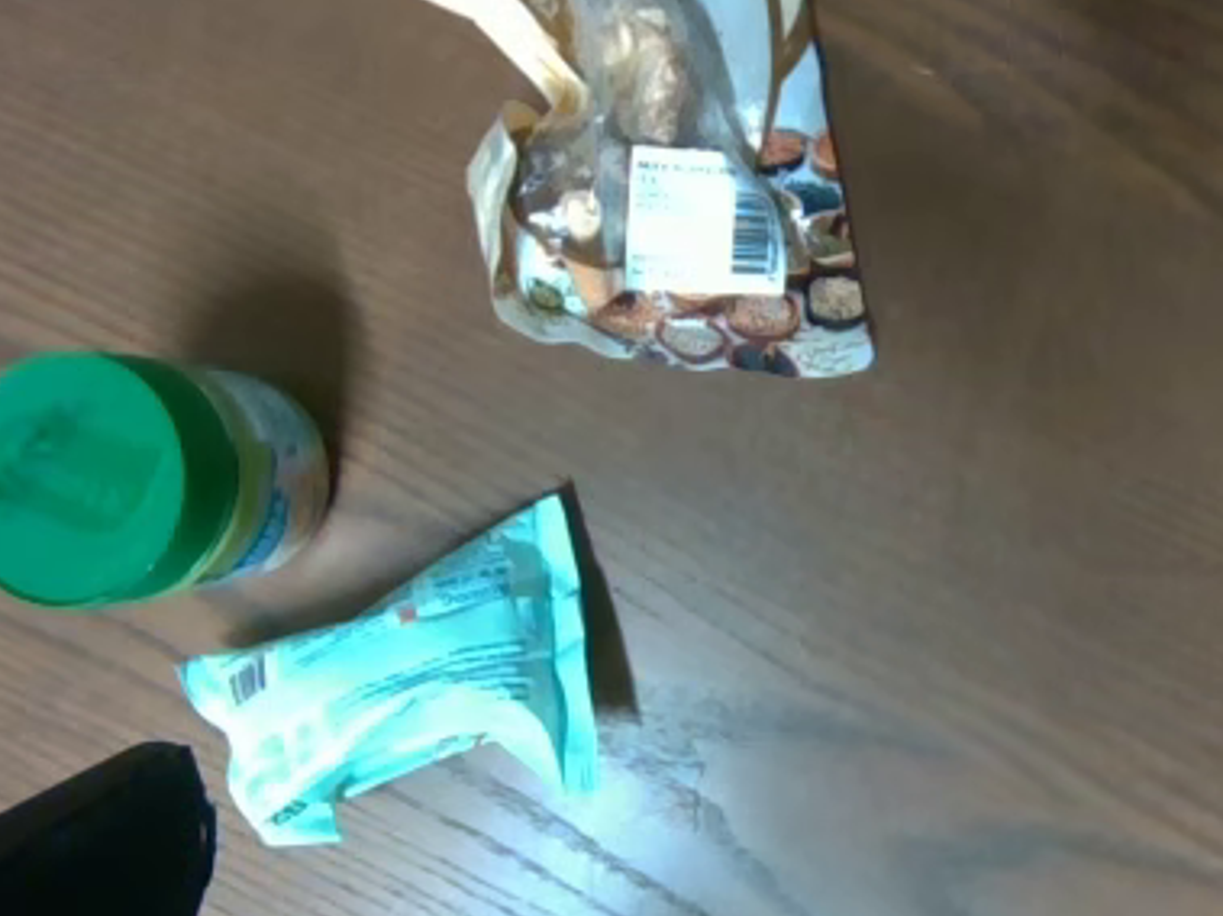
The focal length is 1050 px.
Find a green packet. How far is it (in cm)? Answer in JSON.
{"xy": [450, 672], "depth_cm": 28.9}
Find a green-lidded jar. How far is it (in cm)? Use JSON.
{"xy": [140, 469], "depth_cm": 25.9}
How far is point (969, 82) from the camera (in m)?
0.33
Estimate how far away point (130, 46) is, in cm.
35.4
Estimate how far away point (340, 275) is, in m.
0.34
